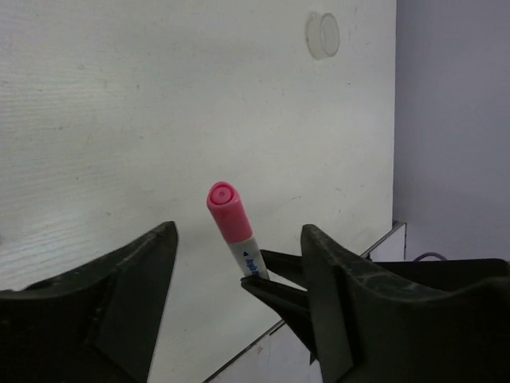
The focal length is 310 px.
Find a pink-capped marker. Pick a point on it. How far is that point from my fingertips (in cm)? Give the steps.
Where the fingertips would meet: pixel (237, 229), depth ≈ 14.9 cm
Pink-capped marker: pixel (224, 199), depth ≈ 11.6 cm
Forward = object depth - fingertip depth = 11.6 - 14.9 = -3.3 cm
Right of the fingertips ≈ -0.4 cm
Down from the fingertips ≈ -1.5 cm
Straight-line distance = √(forward² + right² + down²) = √((-3.3)² + (-0.4)² + (-1.5)²) = 3.6 cm
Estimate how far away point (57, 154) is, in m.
0.20
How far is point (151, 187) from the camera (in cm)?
25.7
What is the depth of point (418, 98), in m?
0.63
